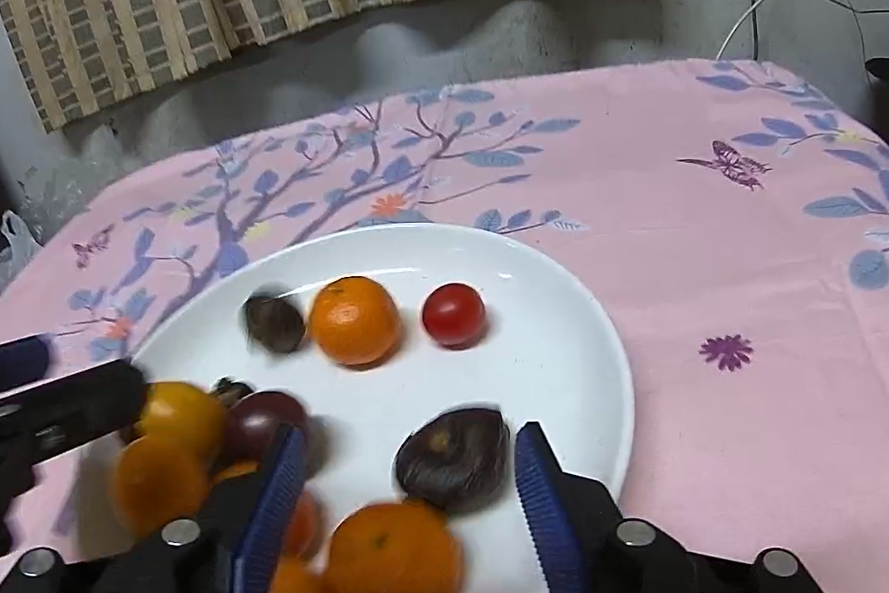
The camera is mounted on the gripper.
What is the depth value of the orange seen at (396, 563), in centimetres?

13.9 centimetres

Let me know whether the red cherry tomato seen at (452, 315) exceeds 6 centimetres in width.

Nope

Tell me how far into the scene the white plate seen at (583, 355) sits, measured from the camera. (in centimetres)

20.4 centimetres

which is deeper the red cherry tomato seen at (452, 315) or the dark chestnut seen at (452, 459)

The red cherry tomato

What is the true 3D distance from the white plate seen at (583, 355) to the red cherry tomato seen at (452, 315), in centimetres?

6.6 centimetres

